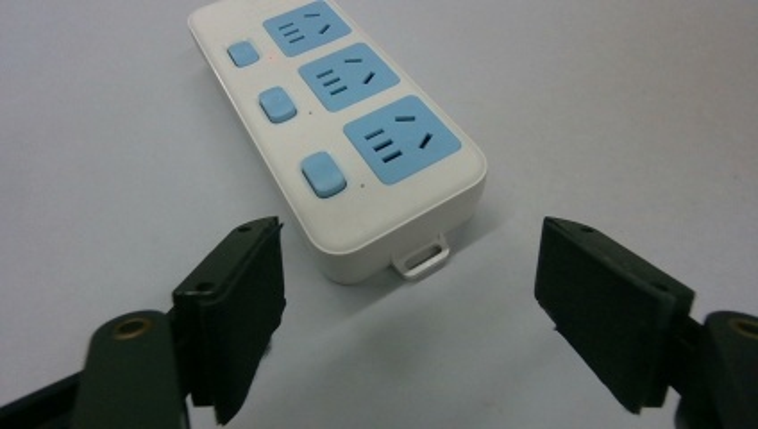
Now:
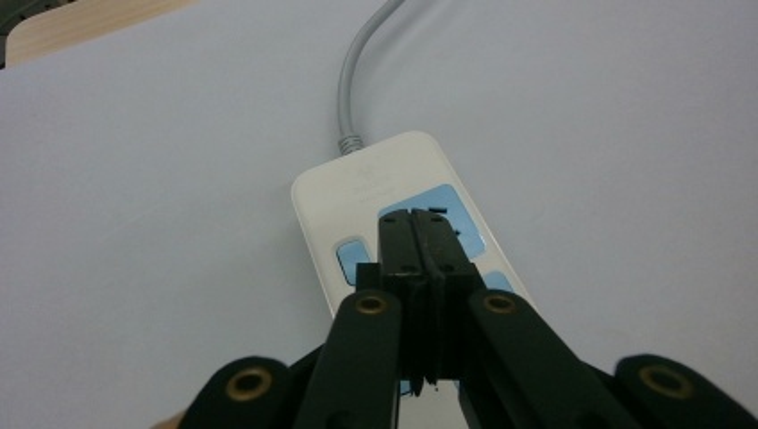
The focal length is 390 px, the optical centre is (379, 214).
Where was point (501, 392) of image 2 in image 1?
on the gripper
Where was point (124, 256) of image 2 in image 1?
[36, 115]
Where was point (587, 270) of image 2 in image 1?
[449, 69]
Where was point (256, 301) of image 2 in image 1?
[166, 126]
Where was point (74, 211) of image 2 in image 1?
out of view
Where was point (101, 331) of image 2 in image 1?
[13, 168]
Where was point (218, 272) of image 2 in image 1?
[130, 112]
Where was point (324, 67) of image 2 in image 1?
out of view
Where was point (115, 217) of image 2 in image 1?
[25, 89]
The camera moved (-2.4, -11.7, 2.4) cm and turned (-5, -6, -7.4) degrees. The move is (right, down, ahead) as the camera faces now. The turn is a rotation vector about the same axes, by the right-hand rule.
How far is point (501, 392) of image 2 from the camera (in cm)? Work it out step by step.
In image 1: it moves with the camera, so can't triangulate
Depth by eye: about 5.8 cm
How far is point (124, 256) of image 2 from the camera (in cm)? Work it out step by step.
In image 1: (36, 115)
Lens distortion: small
Corrected for the turn = (36, 115) rotated by (5, 6, 7.4) degrees = (110, 48)
Parallax in y = 48 - 256 = -208 px
Pixels from centre = 48 - 214 = -166 px
Depth = (focal length * move down - pixels from centre * move ahead) / parallax = (390 * (-11.7) - (-166) * 2.4) / (-208) = (-4563 - (-398.4)) / (-208) = -4164.6 / (-208) = 20.0 cm
